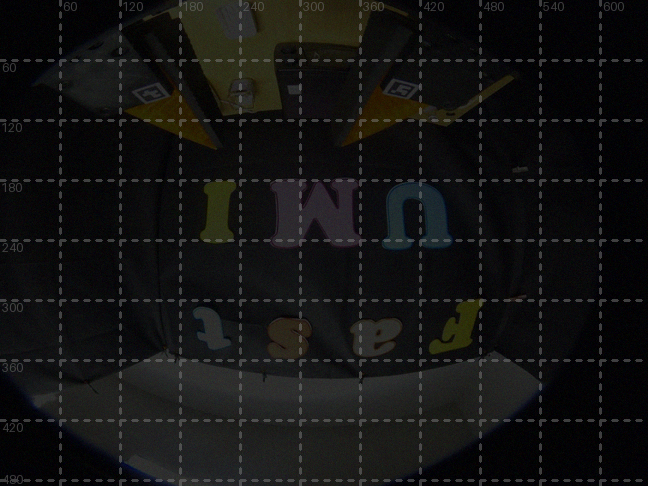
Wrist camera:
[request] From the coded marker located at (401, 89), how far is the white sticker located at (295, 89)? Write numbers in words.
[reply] Eighteen inches.
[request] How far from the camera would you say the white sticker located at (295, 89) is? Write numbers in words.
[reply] Fifteen inches.
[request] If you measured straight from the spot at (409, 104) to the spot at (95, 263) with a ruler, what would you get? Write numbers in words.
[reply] Forty-three inches.
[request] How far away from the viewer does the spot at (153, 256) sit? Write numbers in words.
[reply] Thirty-four inches.
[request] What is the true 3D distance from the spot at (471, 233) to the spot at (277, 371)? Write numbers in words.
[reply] Forty-nine inches.
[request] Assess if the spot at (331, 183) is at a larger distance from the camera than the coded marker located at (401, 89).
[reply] Yep.
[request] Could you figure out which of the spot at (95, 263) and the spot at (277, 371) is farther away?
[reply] The spot at (277, 371).
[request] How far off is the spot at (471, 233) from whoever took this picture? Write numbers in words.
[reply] Thirty-five inches.
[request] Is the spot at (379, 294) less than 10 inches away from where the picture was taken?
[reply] Nope.
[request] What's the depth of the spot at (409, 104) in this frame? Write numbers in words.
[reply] Three inches.
